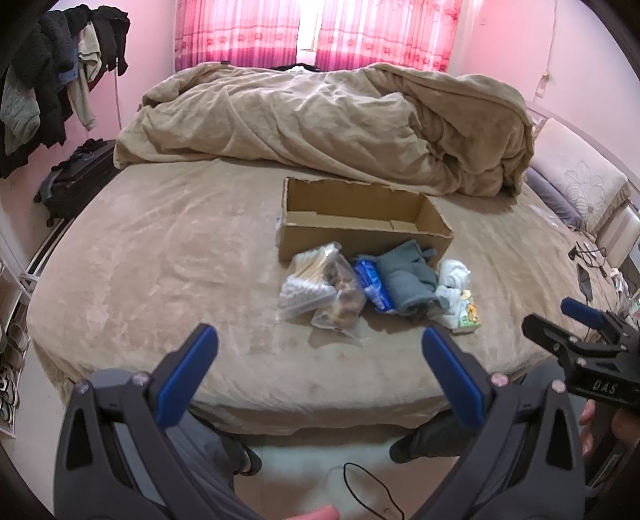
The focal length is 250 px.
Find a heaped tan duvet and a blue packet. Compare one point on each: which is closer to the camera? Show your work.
Heaped tan duvet: pixel (436, 132), depth: about 51.7 cm
Blue packet: pixel (365, 269), depth: about 29.2 cm
Comparison: 29.2 < 51.7
Answer: blue packet
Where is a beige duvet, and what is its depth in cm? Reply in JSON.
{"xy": [174, 246], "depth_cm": 33.4}
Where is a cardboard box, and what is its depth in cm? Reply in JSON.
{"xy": [370, 219], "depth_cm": 43.6}
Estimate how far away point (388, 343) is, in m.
0.285
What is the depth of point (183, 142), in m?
0.507
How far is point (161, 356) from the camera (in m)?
0.229
